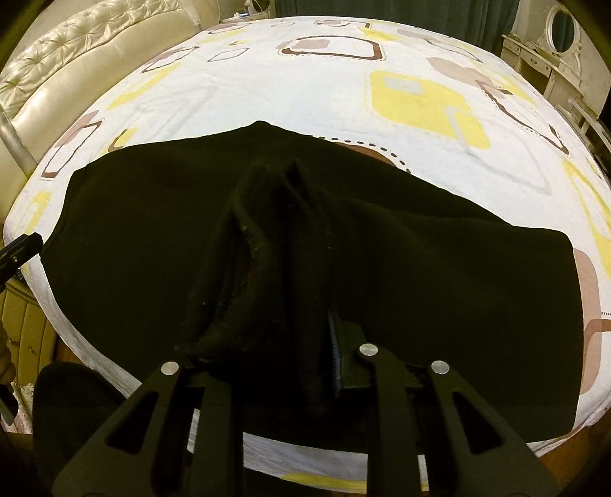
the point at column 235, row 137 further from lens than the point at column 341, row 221 Yes
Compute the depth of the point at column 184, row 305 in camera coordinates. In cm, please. 12.8
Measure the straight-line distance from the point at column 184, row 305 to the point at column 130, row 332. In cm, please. 4.9
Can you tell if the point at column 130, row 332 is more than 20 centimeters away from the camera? No
